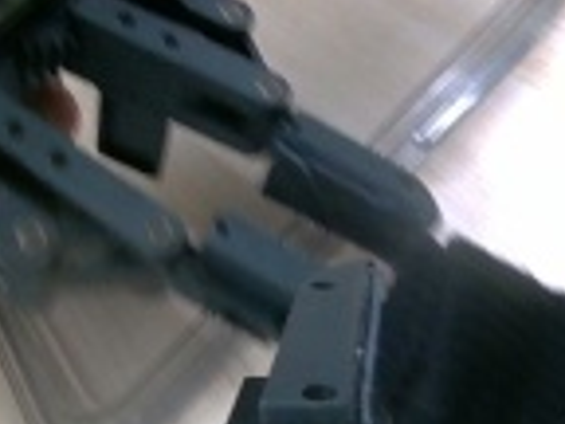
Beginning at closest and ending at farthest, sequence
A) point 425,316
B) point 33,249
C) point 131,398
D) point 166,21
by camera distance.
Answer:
point 33,249 → point 425,316 → point 166,21 → point 131,398

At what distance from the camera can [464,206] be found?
209mm

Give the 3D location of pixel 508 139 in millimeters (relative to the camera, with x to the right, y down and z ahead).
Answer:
(57, -18, 212)

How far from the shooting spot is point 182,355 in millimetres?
229

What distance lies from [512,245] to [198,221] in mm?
104

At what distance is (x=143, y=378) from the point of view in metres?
0.232

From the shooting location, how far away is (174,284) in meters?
0.173

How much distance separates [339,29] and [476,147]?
77 millimetres

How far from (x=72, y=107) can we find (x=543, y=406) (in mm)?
127

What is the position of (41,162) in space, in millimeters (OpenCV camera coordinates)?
(-43, -9, 167)

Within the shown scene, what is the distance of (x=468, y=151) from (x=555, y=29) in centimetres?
4.1

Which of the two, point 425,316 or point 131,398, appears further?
point 131,398

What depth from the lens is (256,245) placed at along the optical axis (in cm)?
16.6

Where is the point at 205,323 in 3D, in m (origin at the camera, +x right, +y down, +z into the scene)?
(-0.019, 0.030, 0.230)

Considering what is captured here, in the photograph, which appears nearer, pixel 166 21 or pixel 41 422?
pixel 166 21

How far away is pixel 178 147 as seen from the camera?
28.8cm

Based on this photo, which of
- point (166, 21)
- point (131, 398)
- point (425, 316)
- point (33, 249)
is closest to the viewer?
point (33, 249)

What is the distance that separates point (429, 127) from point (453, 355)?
0.074 m

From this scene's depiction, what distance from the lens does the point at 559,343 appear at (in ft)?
0.549

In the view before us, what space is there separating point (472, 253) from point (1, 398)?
15.5cm

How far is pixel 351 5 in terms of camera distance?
0.907 ft

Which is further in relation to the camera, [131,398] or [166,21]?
[131,398]

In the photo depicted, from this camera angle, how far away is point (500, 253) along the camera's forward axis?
0.639 feet
